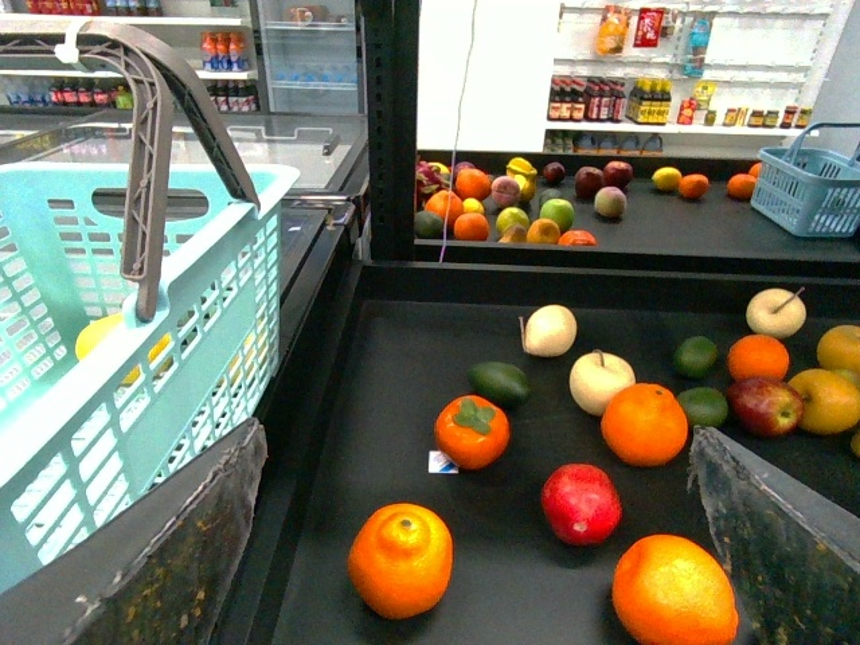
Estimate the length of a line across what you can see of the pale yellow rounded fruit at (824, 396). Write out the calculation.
True span ≈ 8.5 cm
Endpoints: (824, 370), (824, 434)
Span in the image = 434 − 370 = 64 px
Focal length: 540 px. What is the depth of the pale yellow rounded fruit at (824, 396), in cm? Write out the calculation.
Depth = focal length × true span ÷ span in the image = 540 × 8.5 ÷ 64 = 71.7 cm
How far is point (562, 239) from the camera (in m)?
1.15
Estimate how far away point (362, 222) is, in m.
1.03
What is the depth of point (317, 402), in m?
0.64
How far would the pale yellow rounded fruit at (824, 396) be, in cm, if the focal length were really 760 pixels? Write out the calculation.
Depth = focal length × true span ÷ span in the image = 760 × 8.5 ÷ 64 = 100.9 cm
